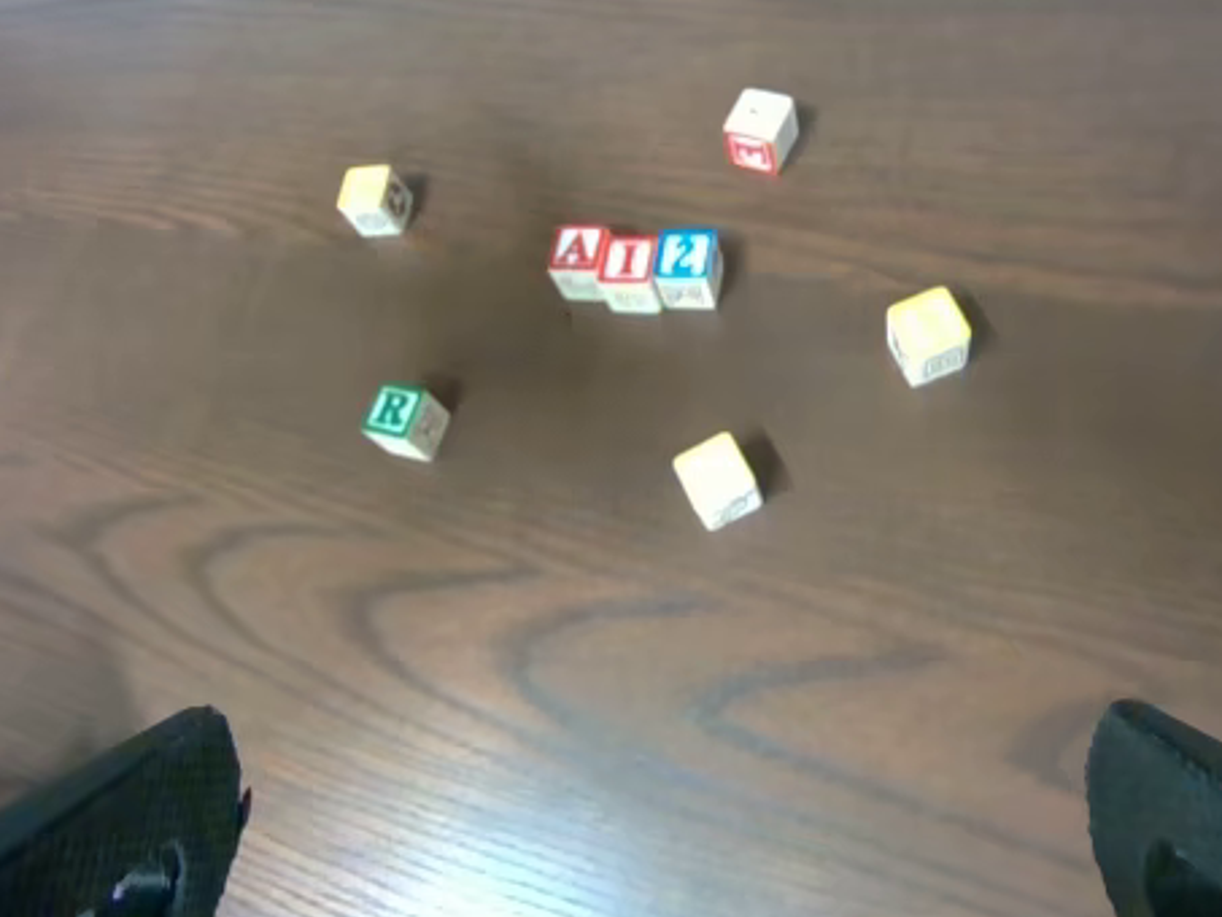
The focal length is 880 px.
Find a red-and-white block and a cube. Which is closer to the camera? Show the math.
Red-and-white block: at (584, 241), depth ≈ 47.5 cm
Cube: at (716, 473), depth ≈ 40.4 cm
Comparison: 40.4 < 47.5
Answer: cube
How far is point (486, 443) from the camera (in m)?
0.477
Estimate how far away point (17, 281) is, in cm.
63.3
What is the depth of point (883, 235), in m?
0.464
